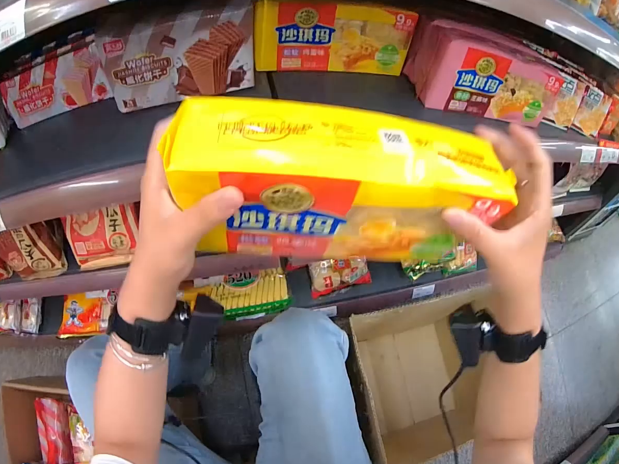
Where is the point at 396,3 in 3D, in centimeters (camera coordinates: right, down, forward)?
(12.6, -33.3, 36.6)

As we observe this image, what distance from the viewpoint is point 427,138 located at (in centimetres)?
19.8

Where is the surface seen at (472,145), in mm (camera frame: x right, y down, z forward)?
(120, -64, 209)

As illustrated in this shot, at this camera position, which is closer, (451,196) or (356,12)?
(451,196)

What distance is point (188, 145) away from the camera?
0.172 m

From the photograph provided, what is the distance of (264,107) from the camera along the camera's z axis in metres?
0.187

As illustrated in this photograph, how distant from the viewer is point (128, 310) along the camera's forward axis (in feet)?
0.738

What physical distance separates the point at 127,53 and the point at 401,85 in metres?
0.423

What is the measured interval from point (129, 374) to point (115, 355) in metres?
0.022

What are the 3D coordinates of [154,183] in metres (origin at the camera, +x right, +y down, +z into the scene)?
(-0.111, -0.036, 0.211)

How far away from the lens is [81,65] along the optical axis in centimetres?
34.7

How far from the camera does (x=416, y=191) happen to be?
19.2 centimetres

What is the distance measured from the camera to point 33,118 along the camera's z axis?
37.6 cm

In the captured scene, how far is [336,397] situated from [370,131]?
0.402m

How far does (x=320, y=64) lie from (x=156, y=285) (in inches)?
16.15

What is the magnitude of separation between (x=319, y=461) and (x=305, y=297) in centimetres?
52.2

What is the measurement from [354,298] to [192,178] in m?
0.808

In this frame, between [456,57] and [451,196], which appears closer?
[451,196]

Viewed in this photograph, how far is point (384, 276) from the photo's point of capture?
3.124ft

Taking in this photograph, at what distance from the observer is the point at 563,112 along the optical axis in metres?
0.465
